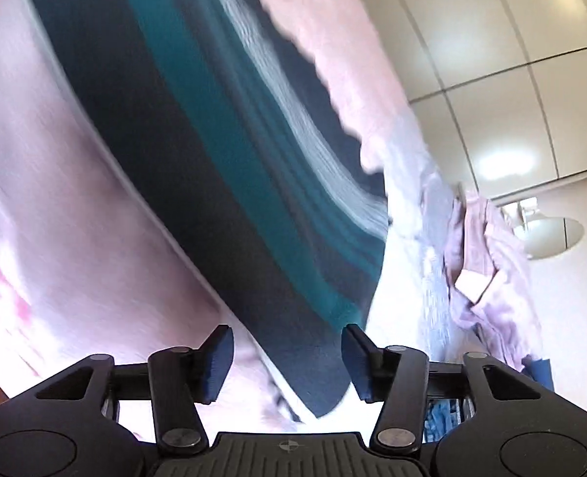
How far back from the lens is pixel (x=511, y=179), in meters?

Around 1.94 meters.

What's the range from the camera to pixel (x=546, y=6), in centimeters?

Roughly 140 centimeters.

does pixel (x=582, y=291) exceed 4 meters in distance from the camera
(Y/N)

N

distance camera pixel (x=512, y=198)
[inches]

78 inches from the camera.

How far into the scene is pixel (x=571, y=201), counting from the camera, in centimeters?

That's 185 centimeters.

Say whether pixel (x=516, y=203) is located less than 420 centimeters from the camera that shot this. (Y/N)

Y

